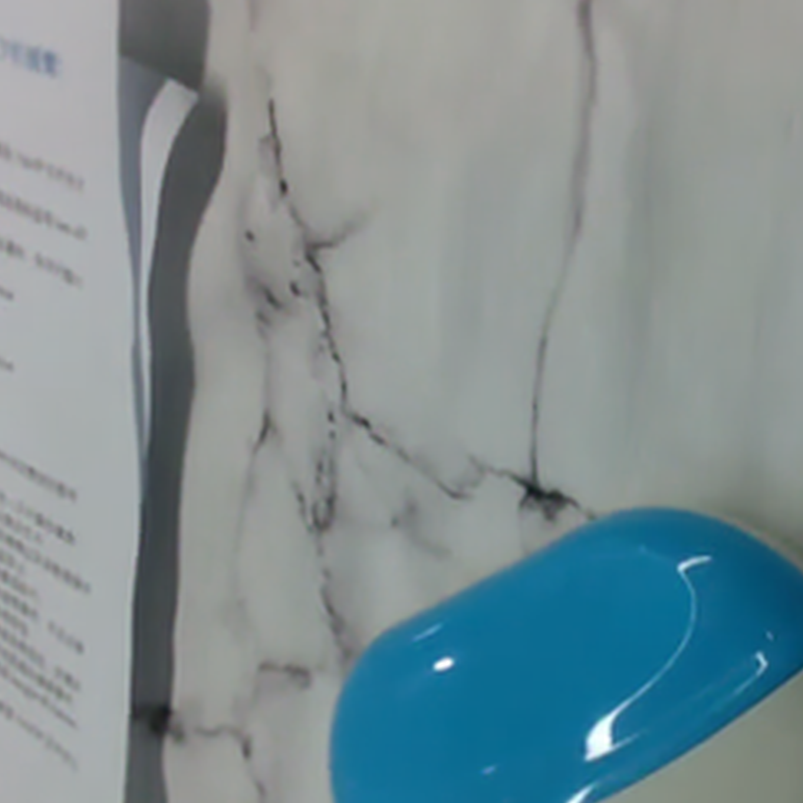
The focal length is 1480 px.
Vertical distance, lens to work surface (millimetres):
258
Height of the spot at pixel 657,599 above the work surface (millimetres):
23
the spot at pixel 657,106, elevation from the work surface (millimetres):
0
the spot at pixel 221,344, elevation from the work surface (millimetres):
0
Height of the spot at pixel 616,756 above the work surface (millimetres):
32
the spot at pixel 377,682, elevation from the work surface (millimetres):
26
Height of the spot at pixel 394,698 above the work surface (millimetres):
28
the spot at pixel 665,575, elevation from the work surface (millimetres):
22
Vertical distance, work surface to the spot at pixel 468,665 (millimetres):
27
